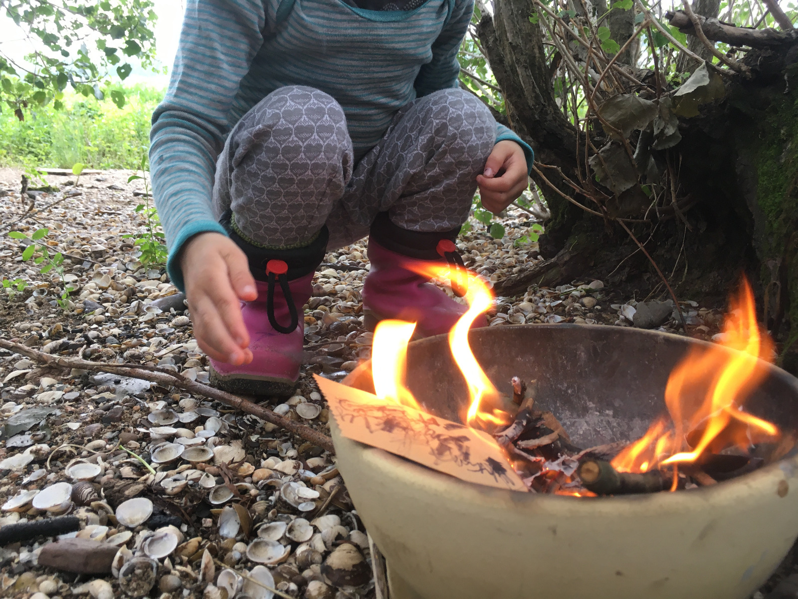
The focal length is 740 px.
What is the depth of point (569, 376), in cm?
58.0
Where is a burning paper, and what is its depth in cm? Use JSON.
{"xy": [419, 436], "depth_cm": 41.8}
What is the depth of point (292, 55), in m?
0.718
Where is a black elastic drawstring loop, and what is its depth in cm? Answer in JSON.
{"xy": [285, 294], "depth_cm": 71.7}
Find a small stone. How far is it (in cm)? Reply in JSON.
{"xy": [78, 556], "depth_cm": 51.0}
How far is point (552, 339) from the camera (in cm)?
57.5
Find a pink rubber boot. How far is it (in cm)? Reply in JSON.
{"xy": [271, 337], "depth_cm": 74.4}
